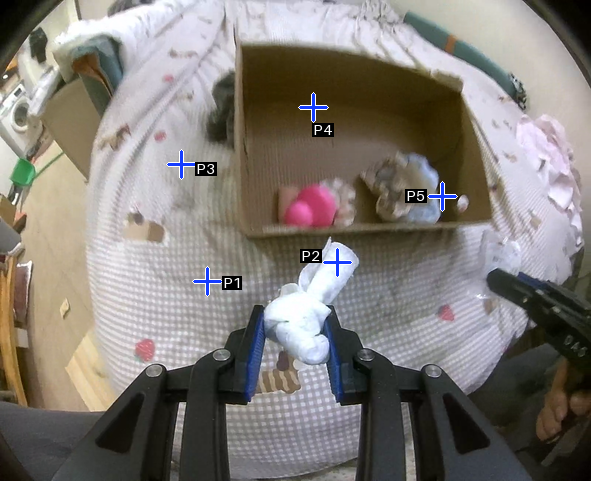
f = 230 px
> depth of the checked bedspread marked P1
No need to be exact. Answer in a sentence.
The photo places the checked bedspread marked P1 at a depth of 223 mm.
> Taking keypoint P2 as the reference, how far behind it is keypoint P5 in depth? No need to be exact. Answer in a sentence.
The depth of keypoint P5 exceeds that of keypoint P2 by 163 mm.
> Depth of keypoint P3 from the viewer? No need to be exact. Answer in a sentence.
From the viewpoint of this photo, keypoint P3 is 272 mm away.
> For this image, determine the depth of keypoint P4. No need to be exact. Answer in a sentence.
The camera's distance to keypoint P4 comes out to 274 mm.
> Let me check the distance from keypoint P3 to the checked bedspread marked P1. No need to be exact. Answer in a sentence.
The distance from keypoint P3 to the checked bedspread marked P1 is 173 mm.
